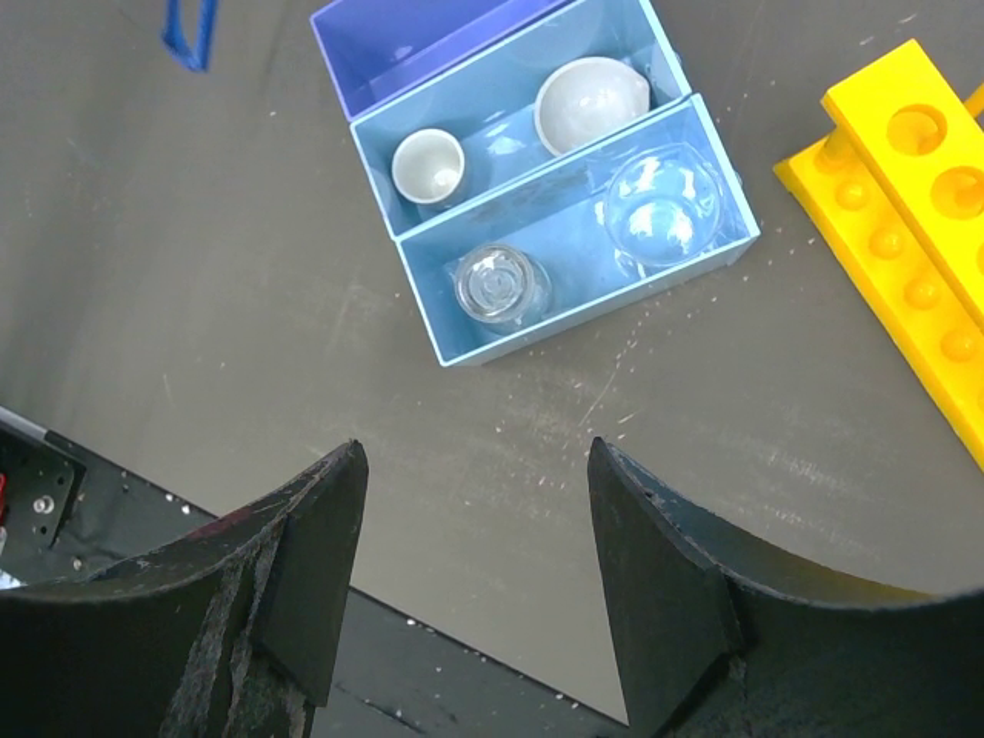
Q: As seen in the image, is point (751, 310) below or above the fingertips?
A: above
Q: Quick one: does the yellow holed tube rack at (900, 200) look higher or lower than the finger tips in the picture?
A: higher
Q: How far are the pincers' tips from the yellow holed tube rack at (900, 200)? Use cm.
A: 22.2 centimeters
